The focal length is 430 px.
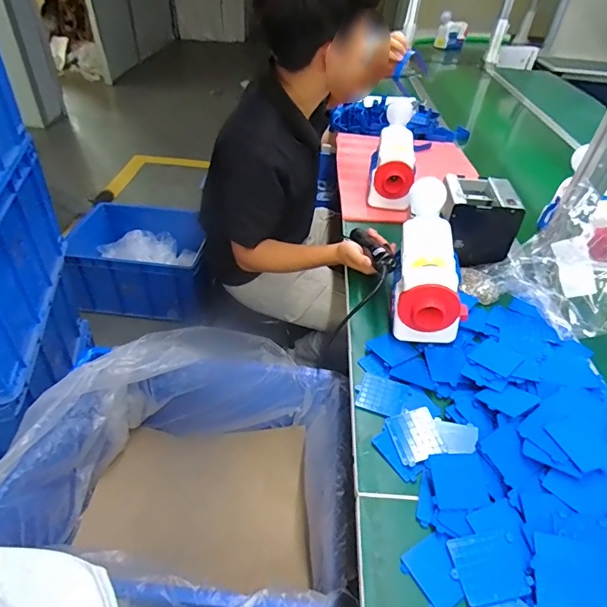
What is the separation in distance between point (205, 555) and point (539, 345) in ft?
2.398

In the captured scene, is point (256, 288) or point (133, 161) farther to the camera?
point (133, 161)

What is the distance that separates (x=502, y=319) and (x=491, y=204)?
21.2 centimetres

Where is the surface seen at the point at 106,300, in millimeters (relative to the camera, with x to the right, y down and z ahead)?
(-741, -12, 1597)

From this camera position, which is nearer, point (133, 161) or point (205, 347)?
point (205, 347)

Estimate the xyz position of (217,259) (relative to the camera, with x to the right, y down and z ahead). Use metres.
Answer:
(-0.239, -0.122, 1.187)

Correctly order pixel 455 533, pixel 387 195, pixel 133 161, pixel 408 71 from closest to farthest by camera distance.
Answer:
1. pixel 455 533
2. pixel 387 195
3. pixel 408 71
4. pixel 133 161

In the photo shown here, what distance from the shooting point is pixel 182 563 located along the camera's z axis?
0.831m

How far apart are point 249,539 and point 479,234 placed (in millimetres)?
742

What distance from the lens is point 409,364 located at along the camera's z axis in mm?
636

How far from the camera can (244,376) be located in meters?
0.858

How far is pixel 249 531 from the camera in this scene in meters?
0.857

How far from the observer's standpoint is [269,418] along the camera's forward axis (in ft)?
2.984

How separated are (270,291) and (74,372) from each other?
19.12 inches

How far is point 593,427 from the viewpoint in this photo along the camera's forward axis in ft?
1.741

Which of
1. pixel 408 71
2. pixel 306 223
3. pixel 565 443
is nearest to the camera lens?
pixel 565 443

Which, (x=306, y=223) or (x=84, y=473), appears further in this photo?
(x=306, y=223)

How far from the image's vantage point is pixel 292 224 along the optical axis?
947 millimetres

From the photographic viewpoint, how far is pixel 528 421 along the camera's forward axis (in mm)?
537

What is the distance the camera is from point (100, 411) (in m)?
0.775

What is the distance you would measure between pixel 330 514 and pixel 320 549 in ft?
0.192

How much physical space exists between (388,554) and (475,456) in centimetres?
15.7

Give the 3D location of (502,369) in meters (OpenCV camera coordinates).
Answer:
(0.283, 0.094, 0.604)
